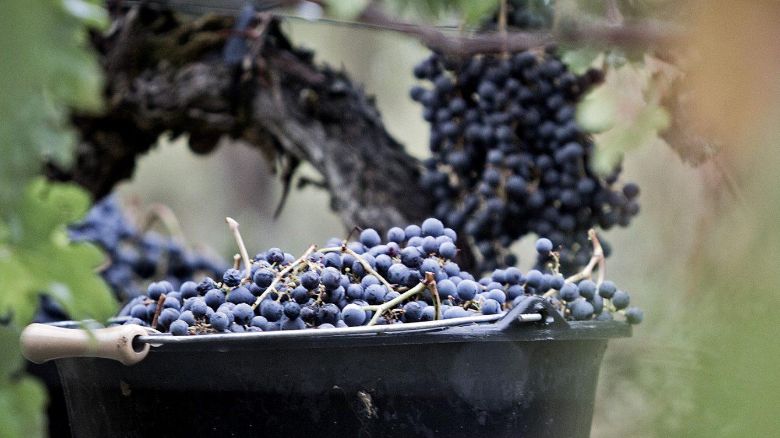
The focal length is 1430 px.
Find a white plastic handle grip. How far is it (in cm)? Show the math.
Location: (85, 343)
Opposite edges: (21, 342), (148, 346)
Size in the image = sqrt((148 - 21)^2 + (346 - 342)^2) = 127 px
Actual size ≈ 8.1 cm
Distance from the camera = focal length * actual size / size in the image = 1430 * 8.1 / 127 = 91.2 cm
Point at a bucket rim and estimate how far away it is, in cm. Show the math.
Location: (433, 331)
Opposite edges: (58, 326), (628, 326)
Size in the image = 628 - 58 = 570 px
Actual size ≈ 35.7 cm
Distance from the camera = focal length * actual size / size in the image = 1430 * 35.7 / 570 = 89.6 cm
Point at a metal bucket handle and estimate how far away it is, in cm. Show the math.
Location: (147, 339)
Opposite edges: (25, 344), (561, 315)
Size in the image = sqrt((561 - 25)^2 + (344 - 315)^2) = 537 px
Actual size ≈ 33.8 cm
Distance from the camera = focal length * actual size / size in the image = 1430 * 33.8 / 537 = 90.0 cm
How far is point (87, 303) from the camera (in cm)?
72.3
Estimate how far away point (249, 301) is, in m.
0.94
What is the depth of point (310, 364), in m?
0.89
